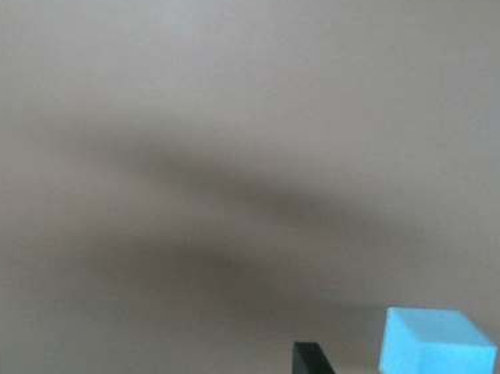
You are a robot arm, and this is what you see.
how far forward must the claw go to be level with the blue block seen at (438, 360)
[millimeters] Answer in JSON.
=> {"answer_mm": 210}
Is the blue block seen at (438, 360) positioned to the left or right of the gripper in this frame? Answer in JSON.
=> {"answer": "right"}
